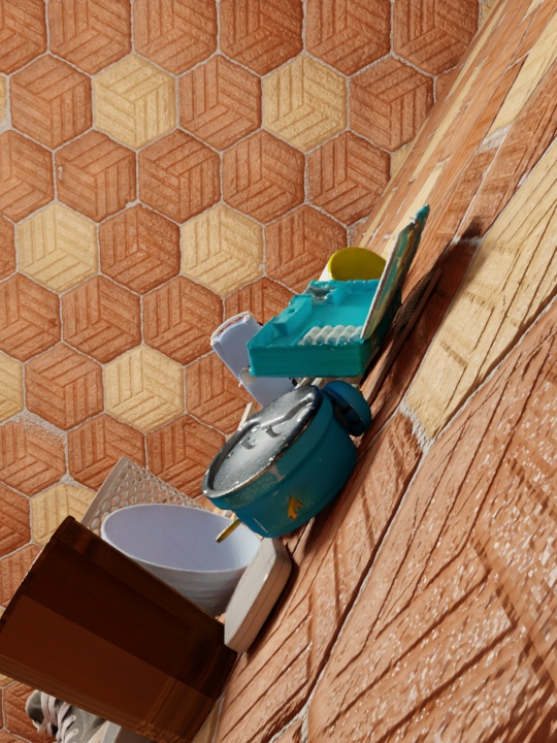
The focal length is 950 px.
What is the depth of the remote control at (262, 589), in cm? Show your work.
Edge pixels: (283, 543), (226, 645)
True size across the view ≈ 9.1 cm
Apparent size = √((283 − 226)² + (645 − 543)²) = 117 px
Depth = focal length × true size ÷ apparent size = 950 × 9.1 ÷ 117 = 73.9 cm
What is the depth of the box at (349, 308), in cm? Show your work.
Edge pixels: (250, 366), (429, 210)
True size across the view ≈ 20.2 cm
Apparent size = √((429 − 250)² + (366 − 210)²) = 237 px
Depth = focal length × true size ÷ apparent size = 950 × 20.2 ÷ 237 = 81.0 cm
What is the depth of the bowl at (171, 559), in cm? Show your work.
Edge pixels: (107, 515), (236, 586)
True size across the view ≈ 13.5 cm
Apparent size = √((236 − 107)² + (586 − 515)²) = 147 px
Depth = focal length × true size ÷ apparent size = 950 × 13.5 ÷ 147 = 87.2 cm
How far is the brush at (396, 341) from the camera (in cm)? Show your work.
Edge pixels: (434, 267), (364, 394)
True size across the view ≈ 12.2 cm
Apparent size = √((434 − 364)² + (394 − 267)²) = 145 px
Depth = focal length × true size ÷ apparent size = 950 × 12.2 ÷ 145 = 79.9 cm
